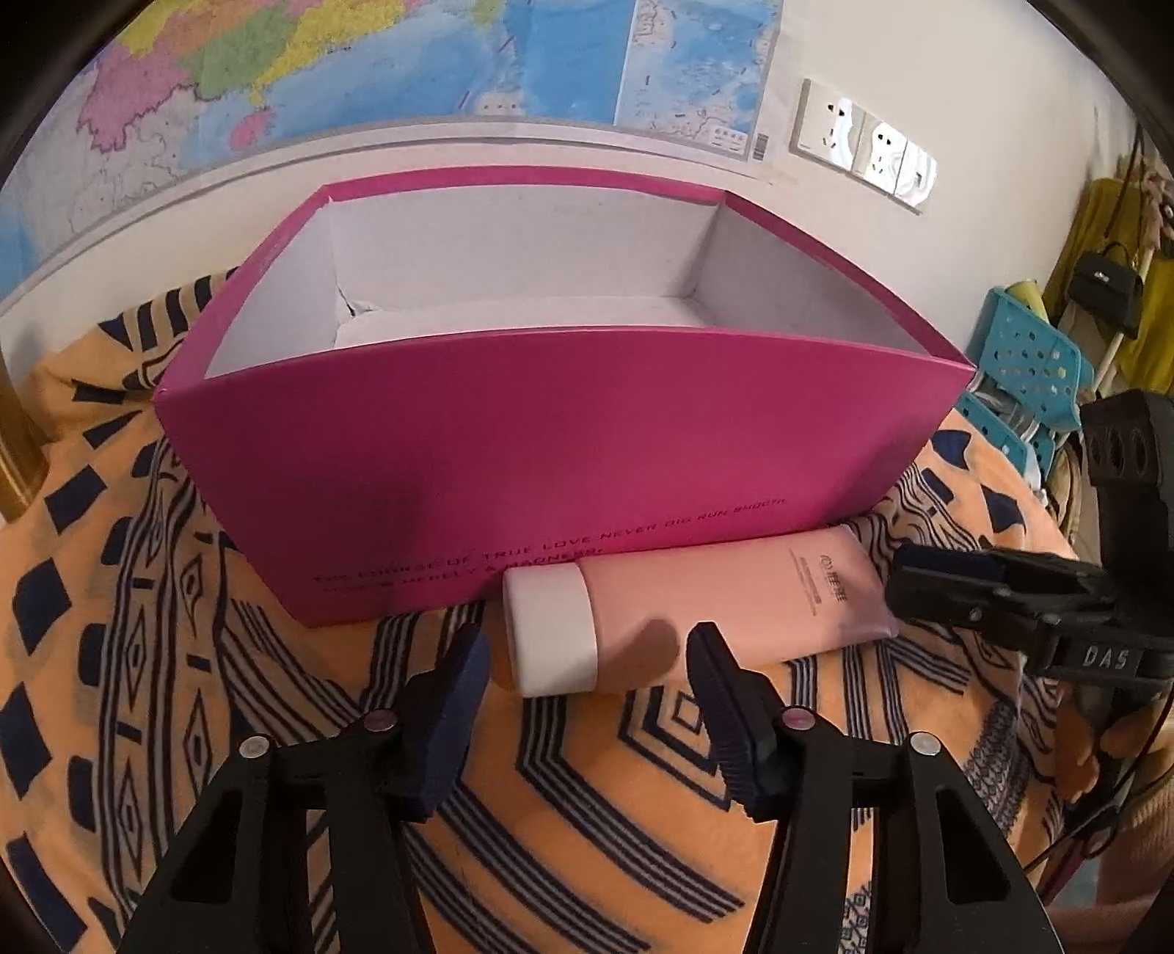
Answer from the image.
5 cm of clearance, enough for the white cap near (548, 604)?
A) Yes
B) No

A)

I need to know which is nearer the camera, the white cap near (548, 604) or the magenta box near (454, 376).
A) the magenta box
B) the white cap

A)

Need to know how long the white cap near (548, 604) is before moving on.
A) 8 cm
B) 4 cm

B)

